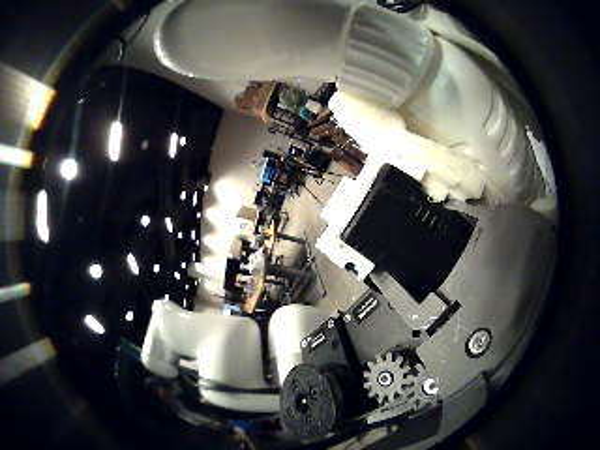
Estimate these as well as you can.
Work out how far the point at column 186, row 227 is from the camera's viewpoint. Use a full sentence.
Along the camera's viewing axis, the point at column 186, row 227 is 5279 millimeters out.
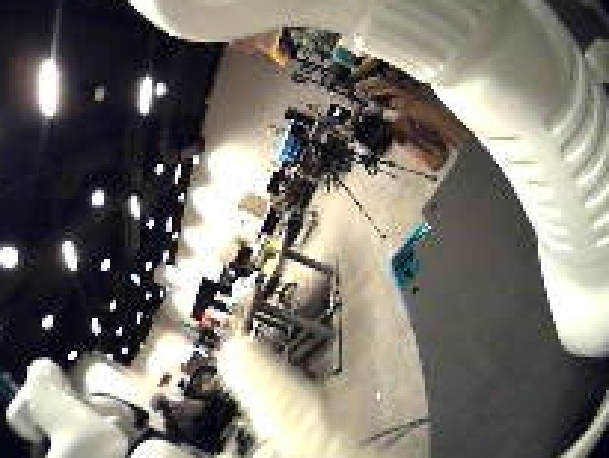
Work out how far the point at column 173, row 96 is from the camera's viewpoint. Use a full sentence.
Along the camera's viewing axis, the point at column 173, row 96 is 4307 millimeters out.
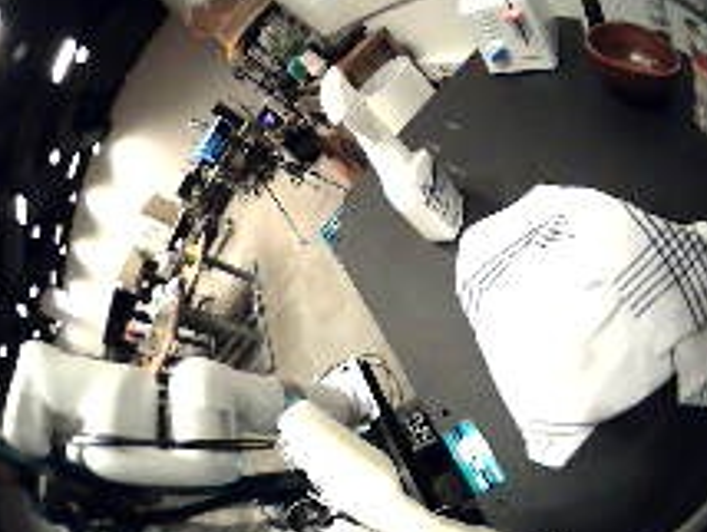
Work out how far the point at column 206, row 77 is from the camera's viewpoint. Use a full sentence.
Along the camera's viewing axis, the point at column 206, row 77 is 4155 millimeters out.
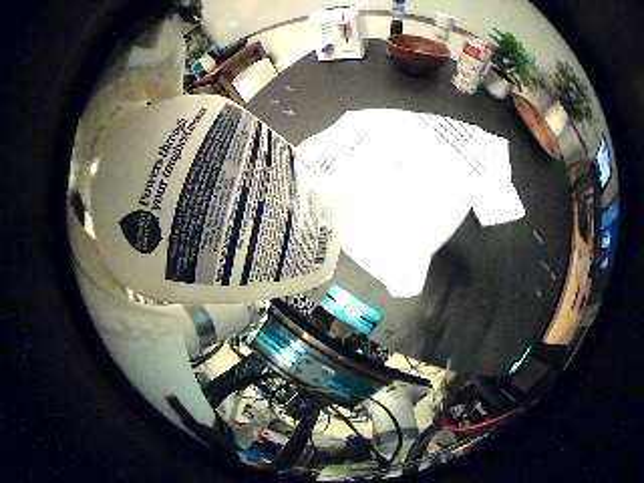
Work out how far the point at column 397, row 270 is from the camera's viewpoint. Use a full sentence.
Along the camera's viewing axis, the point at column 397, row 270 is 186 millimeters out.
